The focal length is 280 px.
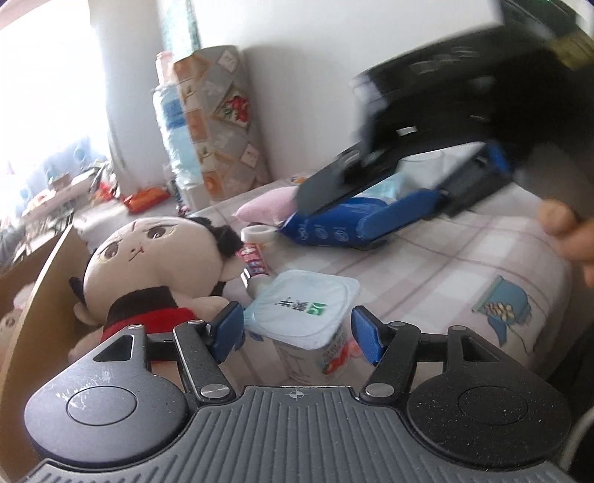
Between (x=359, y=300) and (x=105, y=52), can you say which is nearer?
(x=359, y=300)

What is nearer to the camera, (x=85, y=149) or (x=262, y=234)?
(x=262, y=234)

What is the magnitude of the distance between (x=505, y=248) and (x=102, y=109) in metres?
2.76

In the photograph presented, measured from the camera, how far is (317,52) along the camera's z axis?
443mm

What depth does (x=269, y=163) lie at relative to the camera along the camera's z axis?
2.729 feet

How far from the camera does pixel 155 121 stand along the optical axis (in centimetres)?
199.1

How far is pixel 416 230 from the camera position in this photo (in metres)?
0.31

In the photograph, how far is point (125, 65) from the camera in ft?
5.45

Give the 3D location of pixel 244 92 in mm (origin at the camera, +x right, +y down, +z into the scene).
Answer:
(-150, -422, 681)

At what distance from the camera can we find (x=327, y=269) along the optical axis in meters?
0.28

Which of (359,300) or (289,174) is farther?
(289,174)

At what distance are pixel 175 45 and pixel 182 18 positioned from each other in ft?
1.07

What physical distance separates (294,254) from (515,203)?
28.0 centimetres

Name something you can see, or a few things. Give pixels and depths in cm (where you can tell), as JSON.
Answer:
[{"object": "toothpaste tube", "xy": [253, 261], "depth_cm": 28.6}, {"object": "cardboard box", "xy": [41, 293]}, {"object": "blue packet", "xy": [333, 226], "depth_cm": 29.8}, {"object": "yogurt cup", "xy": [302, 315]}, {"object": "plush doll", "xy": [148, 268], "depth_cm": 18.5}, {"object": "tabletop", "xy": [445, 268], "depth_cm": 23.3}]

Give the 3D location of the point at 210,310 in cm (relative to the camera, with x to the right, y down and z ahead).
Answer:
(-5.9, 4.4, 17.8)

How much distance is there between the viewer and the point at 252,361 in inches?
7.82

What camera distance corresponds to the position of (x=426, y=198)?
0.15m

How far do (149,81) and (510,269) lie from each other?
2.60m
